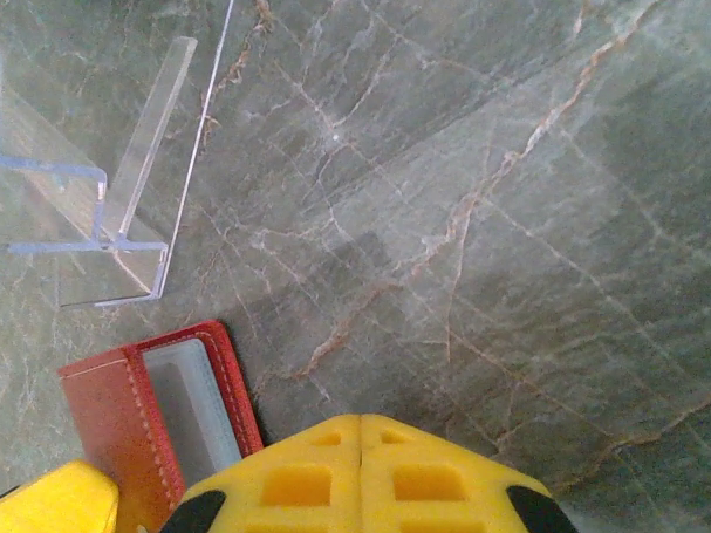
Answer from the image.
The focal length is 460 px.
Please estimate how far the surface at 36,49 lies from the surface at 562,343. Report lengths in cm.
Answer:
19.2 centimeters
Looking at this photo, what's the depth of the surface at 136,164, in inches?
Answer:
5.5 inches
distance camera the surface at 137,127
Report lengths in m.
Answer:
0.137 meters
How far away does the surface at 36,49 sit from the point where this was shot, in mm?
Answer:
161 millimeters
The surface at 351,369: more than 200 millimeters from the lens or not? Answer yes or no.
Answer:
no
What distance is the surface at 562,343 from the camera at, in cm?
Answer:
7.9 centimeters
